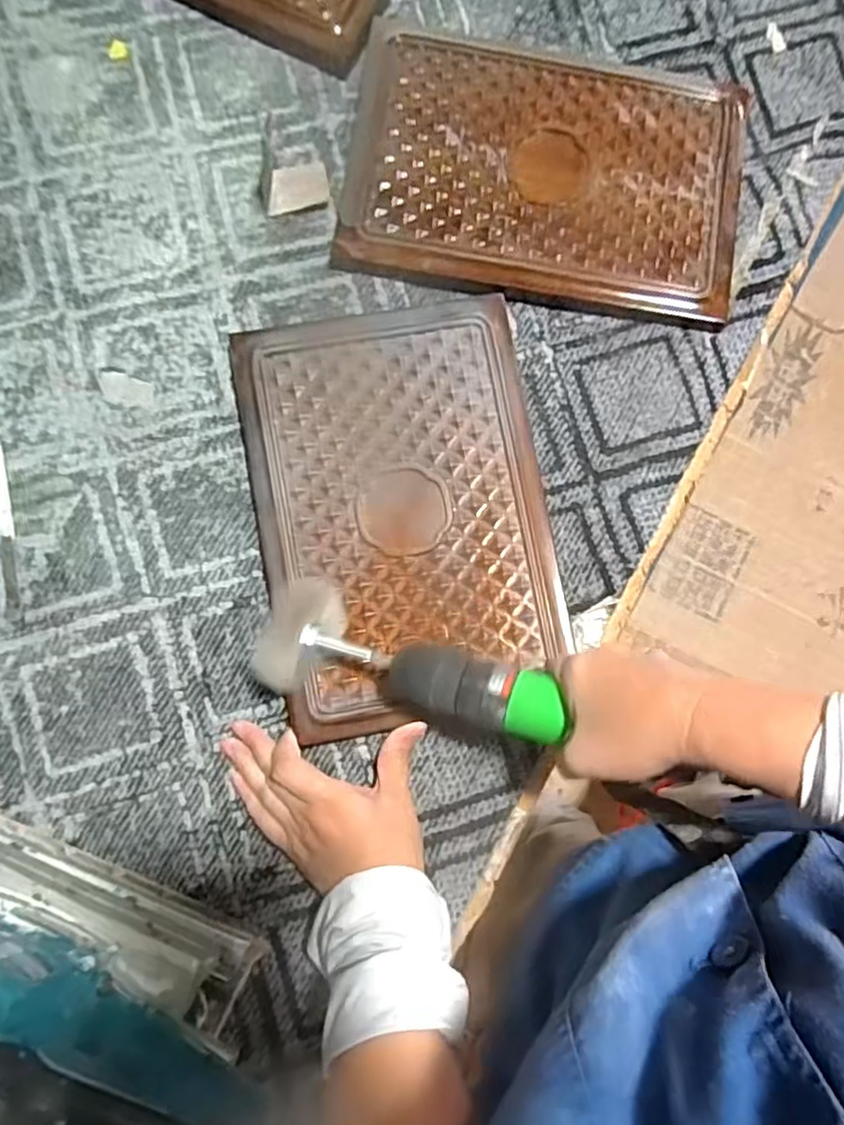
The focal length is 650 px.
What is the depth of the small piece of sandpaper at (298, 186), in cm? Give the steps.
Edge pixels: (265, 198), (329, 184)
Real size ≈ 5.1 cm
Size in pixels = sqrt((329 - 265)^2 + (198 - 184)^2) = 66 px
Distance = focal length * real size / size in pixels = 650 * 5.1 / 66 = 50.2 cm
